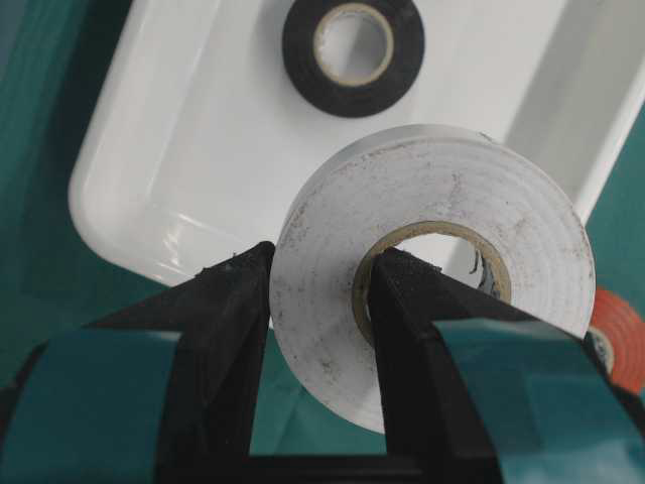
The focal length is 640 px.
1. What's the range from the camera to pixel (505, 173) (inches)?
5.2
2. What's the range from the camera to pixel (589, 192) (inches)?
11.4
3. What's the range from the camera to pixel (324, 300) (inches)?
5.8
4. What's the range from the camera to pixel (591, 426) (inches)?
2.8
